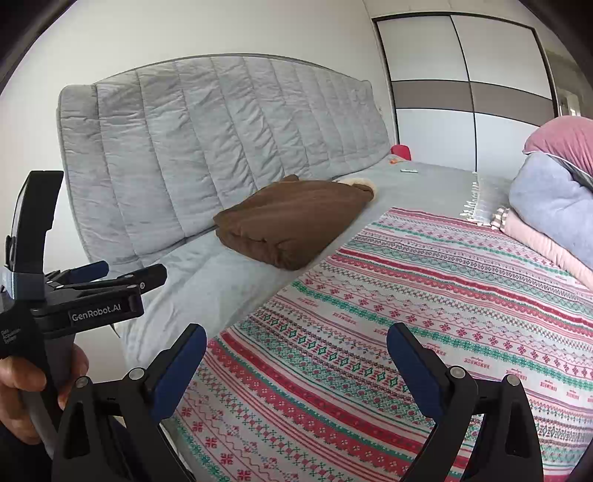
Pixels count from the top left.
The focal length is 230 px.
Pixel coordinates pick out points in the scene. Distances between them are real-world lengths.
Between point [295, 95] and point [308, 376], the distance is 39.4 inches.
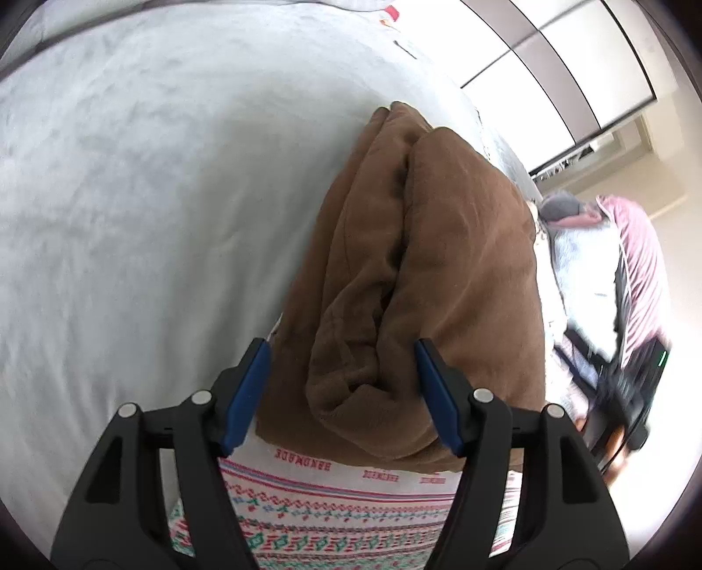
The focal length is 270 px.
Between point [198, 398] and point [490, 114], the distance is 90.5 inches.
